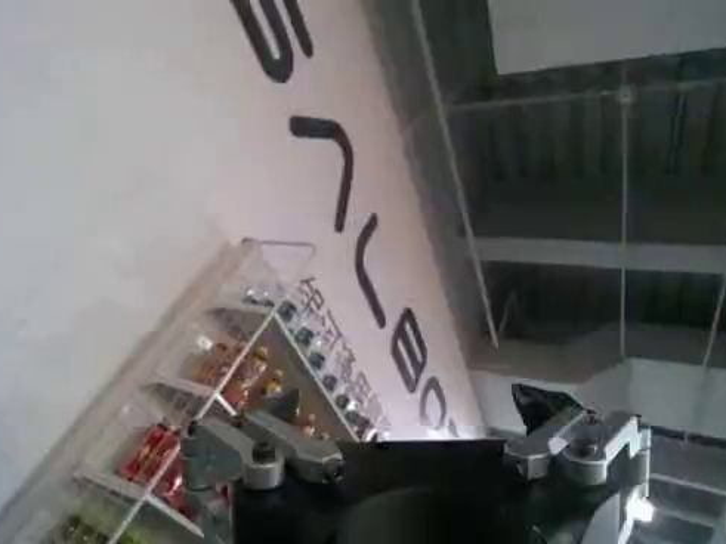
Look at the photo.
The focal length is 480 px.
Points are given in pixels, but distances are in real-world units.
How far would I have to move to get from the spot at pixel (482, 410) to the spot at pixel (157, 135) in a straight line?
307.4 centimetres
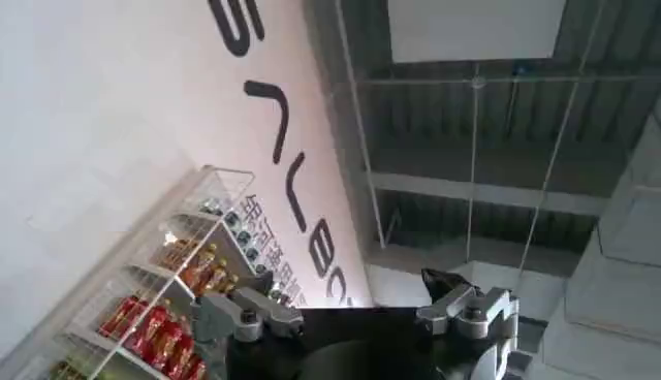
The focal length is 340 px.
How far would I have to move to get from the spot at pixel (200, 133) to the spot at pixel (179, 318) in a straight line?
62.8 centimetres
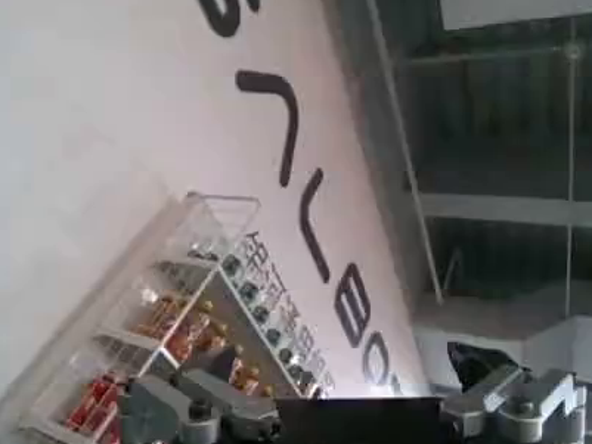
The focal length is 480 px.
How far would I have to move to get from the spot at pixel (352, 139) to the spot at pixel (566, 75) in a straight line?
113.9 centimetres
